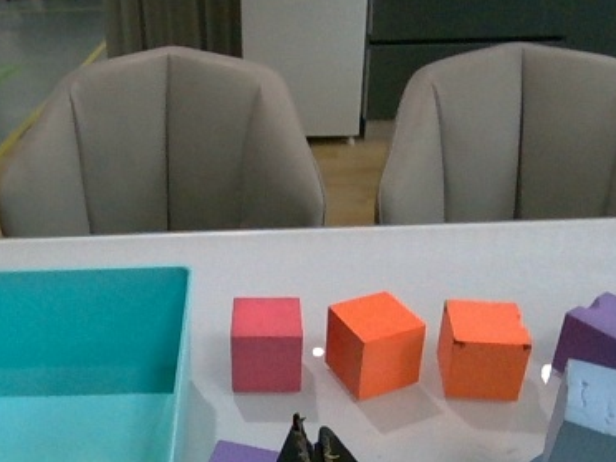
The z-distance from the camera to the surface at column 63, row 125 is 986 mm.
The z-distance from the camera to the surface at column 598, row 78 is 1077 mm.
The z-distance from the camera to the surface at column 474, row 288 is 730 mm.
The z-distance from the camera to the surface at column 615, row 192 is 1068 mm.
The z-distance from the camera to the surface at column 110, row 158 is 1016 mm.
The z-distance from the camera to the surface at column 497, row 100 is 1077 mm.
